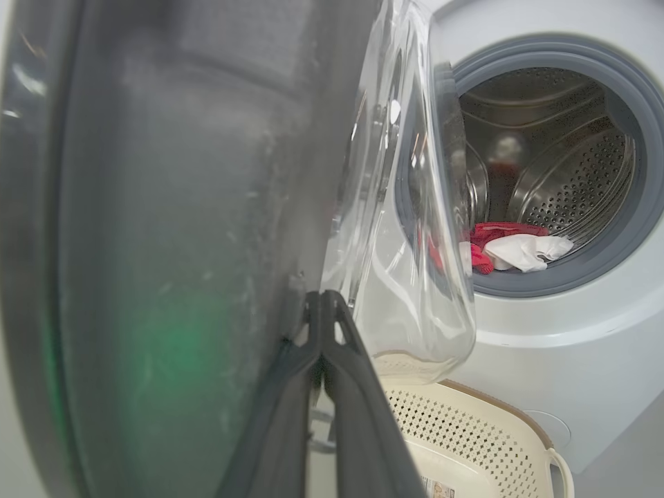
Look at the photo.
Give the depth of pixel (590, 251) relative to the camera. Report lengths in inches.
About 17.2 inches.
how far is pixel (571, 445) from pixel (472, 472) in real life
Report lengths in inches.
About 6.5 inches.
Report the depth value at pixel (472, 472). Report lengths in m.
About 0.554 metres.
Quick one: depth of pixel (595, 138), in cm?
About 59.4 centimetres.
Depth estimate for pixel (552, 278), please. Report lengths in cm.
About 45.9 centimetres.
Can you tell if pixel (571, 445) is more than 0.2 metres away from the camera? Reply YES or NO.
YES.
